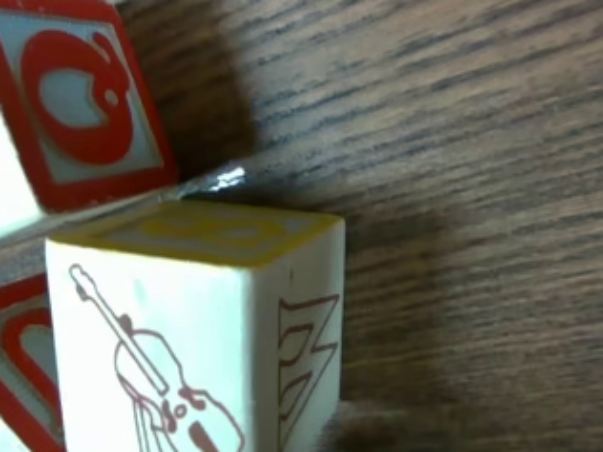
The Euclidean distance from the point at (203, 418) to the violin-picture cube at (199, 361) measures 7 millimetres.
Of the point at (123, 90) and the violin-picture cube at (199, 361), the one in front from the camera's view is the violin-picture cube at (199, 361).
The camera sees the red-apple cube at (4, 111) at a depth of 72 millimetres.
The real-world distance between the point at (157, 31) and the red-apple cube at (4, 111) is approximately 31 millimetres.
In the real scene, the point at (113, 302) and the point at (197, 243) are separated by 12 millimetres, point to point.
